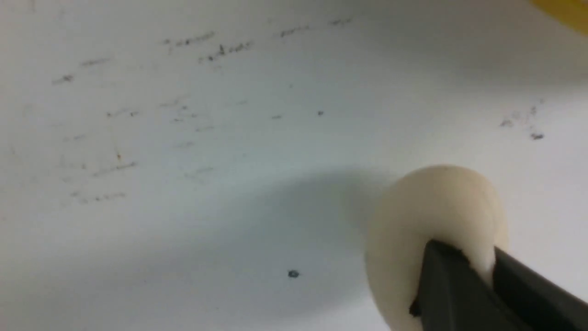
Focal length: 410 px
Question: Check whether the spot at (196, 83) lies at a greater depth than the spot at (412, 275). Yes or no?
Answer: yes

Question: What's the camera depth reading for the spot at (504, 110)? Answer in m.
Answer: approximately 0.15 metres

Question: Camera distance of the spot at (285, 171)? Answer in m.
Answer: approximately 0.16 metres

